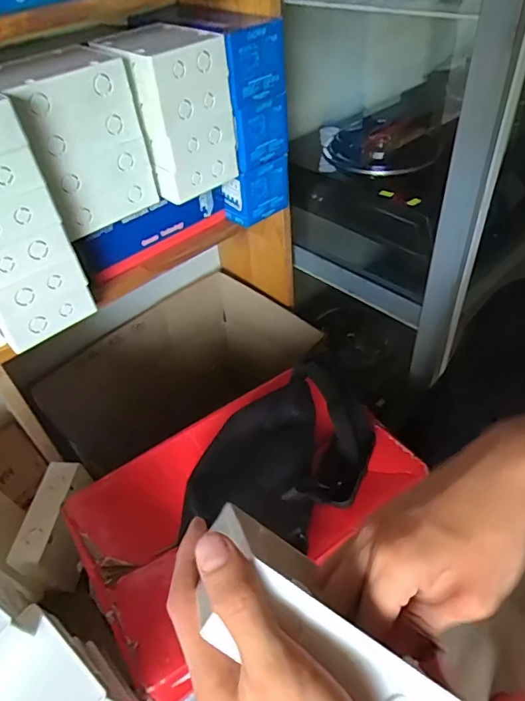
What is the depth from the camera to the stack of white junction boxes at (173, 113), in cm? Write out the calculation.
Edge pixels: (146, 25), (222, 185)
Actual span across the view: about 22.2 cm
Apparent span = sqrt((222 - 146)^2 + (185 - 25)^2) = 177 px
Focal length: about 480 px
Distance from the camera = focal length * actual span / apparent span = 480 * 22.2 / 177 = 60.2 cm
